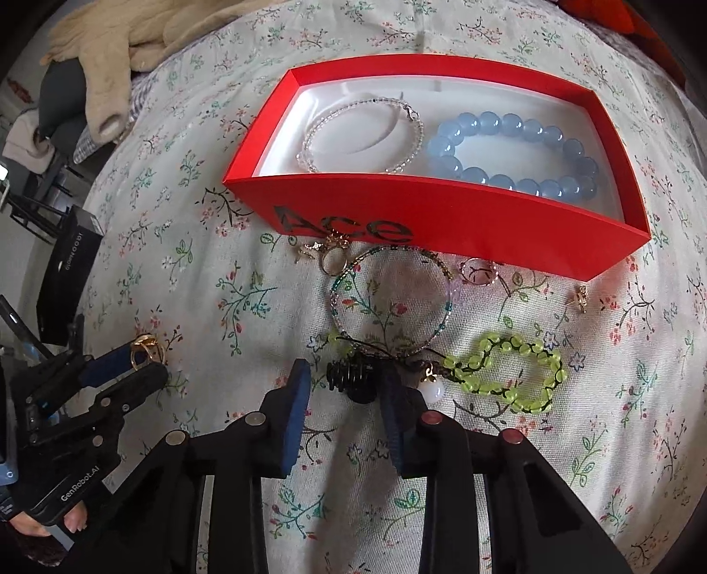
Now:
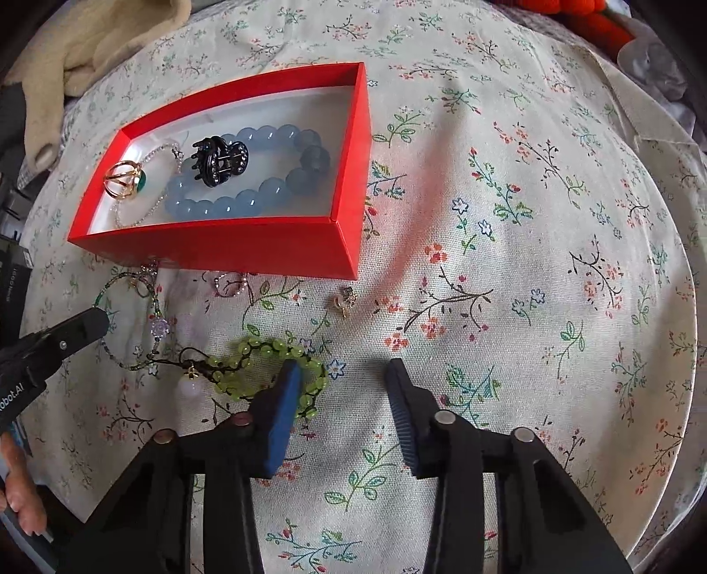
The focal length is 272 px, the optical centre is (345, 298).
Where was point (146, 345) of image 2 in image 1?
[333, 336]
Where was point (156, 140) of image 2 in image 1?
[346, 92]
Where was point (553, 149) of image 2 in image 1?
[669, 184]
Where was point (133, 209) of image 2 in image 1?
[344, 160]
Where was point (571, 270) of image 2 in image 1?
[688, 290]
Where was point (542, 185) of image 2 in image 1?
[670, 216]
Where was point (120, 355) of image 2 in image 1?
[279, 347]
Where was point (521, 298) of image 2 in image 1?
[667, 309]
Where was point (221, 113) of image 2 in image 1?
[452, 85]
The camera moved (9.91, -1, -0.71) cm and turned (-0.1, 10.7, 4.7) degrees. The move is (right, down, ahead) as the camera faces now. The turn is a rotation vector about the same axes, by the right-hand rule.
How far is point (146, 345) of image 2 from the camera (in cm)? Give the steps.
Same point in image 1: (333, 336)
Lens distortion: too large to triangulate
Depth ~ 13.9 cm
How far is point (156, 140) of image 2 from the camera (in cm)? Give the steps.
Same point in image 1: (346, 92)
Lens distortion: too large to triangulate
Depth ~ 12.9 cm
